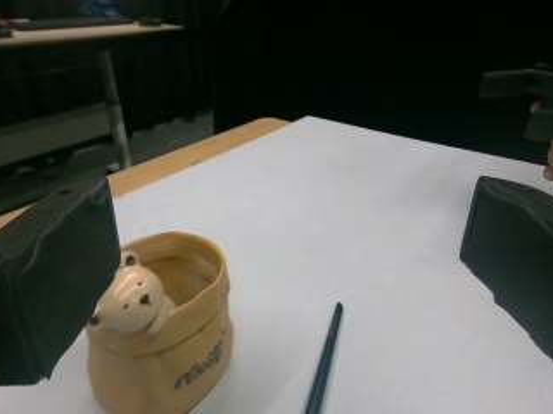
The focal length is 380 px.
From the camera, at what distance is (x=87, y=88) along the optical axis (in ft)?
6.50

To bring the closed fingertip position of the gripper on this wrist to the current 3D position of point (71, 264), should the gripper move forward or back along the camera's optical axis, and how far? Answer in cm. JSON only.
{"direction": "back", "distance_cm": 4.0}

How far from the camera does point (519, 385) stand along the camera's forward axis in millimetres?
233

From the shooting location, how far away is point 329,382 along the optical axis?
23.1 cm

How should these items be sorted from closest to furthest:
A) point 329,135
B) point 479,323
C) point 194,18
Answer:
point 479,323
point 329,135
point 194,18

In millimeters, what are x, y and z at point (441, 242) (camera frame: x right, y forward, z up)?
(158, 365, -34)

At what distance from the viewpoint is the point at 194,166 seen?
0.50m

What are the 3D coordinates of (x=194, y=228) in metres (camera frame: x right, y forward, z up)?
(-0.082, 0.373, -0.021)

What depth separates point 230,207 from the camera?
16.15 inches

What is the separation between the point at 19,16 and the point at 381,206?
1874 millimetres

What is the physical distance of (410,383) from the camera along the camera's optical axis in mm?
232

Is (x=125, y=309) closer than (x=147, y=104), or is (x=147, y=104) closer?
(x=125, y=309)

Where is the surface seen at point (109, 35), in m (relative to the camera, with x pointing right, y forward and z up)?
(-0.512, 1.128, 0.528)

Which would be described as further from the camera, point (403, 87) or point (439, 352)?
point (403, 87)

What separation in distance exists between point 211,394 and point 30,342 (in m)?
0.18

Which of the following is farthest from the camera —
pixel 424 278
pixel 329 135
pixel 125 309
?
pixel 329 135

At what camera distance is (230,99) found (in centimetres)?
155.2

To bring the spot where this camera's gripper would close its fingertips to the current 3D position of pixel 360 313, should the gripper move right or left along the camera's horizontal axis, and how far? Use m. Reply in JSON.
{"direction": "right", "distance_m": 0.056}

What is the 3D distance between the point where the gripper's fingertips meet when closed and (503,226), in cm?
5.2

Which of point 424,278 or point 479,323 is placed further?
point 424,278

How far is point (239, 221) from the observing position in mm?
388

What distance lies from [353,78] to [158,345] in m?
1.11

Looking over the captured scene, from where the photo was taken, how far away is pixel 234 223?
383 millimetres

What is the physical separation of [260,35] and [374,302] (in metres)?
1.29

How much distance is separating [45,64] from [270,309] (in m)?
2.02

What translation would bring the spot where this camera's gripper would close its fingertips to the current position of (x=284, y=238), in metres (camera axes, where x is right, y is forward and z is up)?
(0.001, 0.250, -0.029)

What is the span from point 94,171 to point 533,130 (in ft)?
6.88
